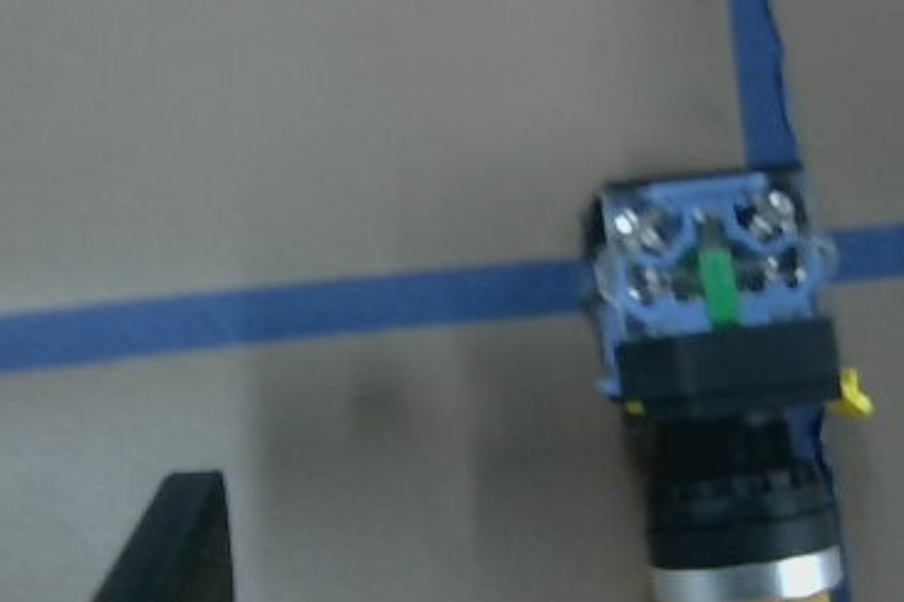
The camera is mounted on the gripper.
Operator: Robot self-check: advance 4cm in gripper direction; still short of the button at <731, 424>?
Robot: No
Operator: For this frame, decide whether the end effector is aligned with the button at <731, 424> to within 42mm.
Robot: Yes
